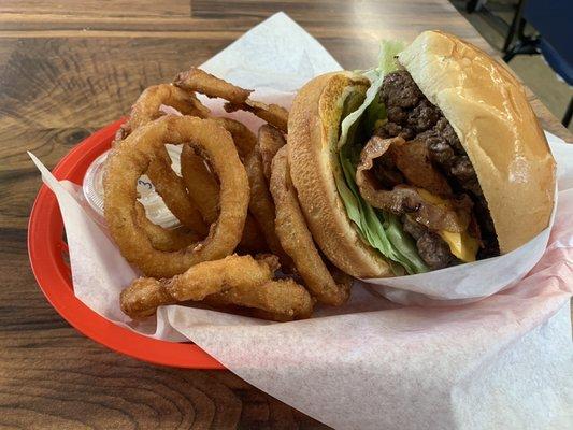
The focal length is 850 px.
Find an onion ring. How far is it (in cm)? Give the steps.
Position in the image: (221, 289)
Endpoints: (123, 291), (303, 287)
Size in pixels = sqrt((303 - 123)^2 + (291 - 287)^2) = 180 px
True size ≈ 8.4 cm
Depth = focal length * true size / size in pixels = 850 * 8.4 / 180 = 39.7 cm
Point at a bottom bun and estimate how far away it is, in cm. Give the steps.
Position in the image: (320, 169)
Endpoints: (314, 79), (346, 272)
Size in pixels = sqrt((346 - 314)^2 + (272 - 79)^2) = 196 px
True size ≈ 9.8 cm
Depth = focal length * true size / size in pixels = 850 * 9.8 / 196 = 42.5 cm
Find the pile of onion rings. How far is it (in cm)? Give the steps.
Position in the image: (213, 208)
Endpoints: (144, 91), (282, 319)
Size in pixels = sqrt((282 - 144)^2 + (319 - 91)^2) = 267 px
True size ≈ 13.2 cm
Depth = focal length * true size / size in pixels = 850 * 13.2 / 267 = 42.0 cm
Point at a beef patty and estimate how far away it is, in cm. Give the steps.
Position in the image: (441, 156)
Endpoints: (394, 72), (477, 257)
Size in pixels = sqrt((477 - 394)^2 + (257 - 72)^2) = 203 px
True size ≈ 10.0 cm
Depth = focal length * true size / size in pixels = 850 * 10.0 / 203 = 41.9 cm
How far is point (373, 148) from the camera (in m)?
0.42
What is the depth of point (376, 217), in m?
0.43
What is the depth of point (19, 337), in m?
0.41
